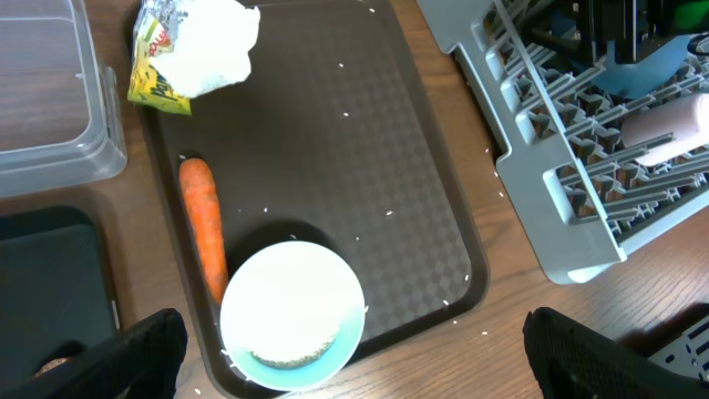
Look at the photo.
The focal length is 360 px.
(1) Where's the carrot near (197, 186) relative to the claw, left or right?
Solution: left
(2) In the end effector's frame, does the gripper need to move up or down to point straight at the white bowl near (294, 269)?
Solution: down
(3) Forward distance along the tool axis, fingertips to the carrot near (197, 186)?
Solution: 220 millimeters
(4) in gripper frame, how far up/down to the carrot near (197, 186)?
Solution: 57 millimeters down
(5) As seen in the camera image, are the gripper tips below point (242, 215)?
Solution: yes
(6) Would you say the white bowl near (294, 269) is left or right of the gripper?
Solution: left
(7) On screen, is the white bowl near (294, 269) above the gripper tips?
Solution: yes
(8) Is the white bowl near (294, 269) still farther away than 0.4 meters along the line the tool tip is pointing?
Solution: no
